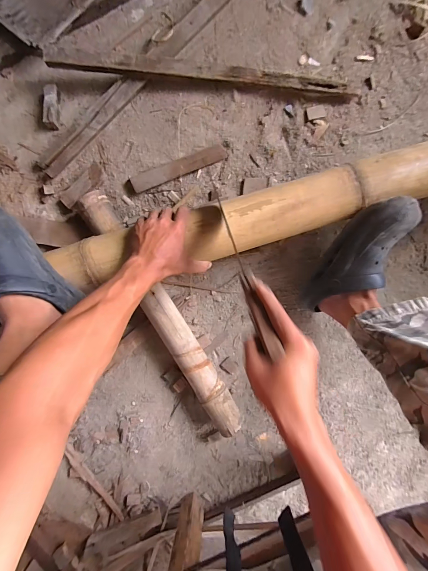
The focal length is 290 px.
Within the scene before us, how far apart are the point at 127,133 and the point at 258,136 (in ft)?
0.923

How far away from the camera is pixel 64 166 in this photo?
0.600 m

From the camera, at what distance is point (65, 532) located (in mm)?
648

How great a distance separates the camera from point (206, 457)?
2.164 ft

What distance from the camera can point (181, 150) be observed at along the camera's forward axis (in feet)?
2.032

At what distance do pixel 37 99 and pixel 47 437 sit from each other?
0.686m

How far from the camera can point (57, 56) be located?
553 millimetres

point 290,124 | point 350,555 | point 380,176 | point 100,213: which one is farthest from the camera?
point 290,124

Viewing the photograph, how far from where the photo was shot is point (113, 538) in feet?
2.065

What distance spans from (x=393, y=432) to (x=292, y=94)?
788 millimetres

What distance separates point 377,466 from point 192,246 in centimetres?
65.2

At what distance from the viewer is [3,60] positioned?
1.959 ft

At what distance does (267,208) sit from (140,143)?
325mm

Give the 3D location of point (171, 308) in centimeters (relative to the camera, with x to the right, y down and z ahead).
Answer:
(-8.7, 4.7, 60.1)

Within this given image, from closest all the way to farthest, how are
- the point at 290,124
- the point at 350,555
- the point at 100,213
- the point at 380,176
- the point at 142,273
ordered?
1. the point at 350,555
2. the point at 142,273
3. the point at 380,176
4. the point at 100,213
5. the point at 290,124

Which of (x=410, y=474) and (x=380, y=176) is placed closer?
(x=380, y=176)

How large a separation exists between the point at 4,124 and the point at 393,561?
0.907 meters

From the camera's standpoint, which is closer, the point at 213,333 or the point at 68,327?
the point at 68,327

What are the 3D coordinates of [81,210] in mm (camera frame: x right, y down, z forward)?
(-259, -148, 571)

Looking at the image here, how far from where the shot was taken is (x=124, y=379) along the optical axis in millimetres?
650

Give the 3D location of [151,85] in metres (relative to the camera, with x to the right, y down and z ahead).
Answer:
(-0.130, -0.418, 0.609)

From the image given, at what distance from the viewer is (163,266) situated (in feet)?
1.477
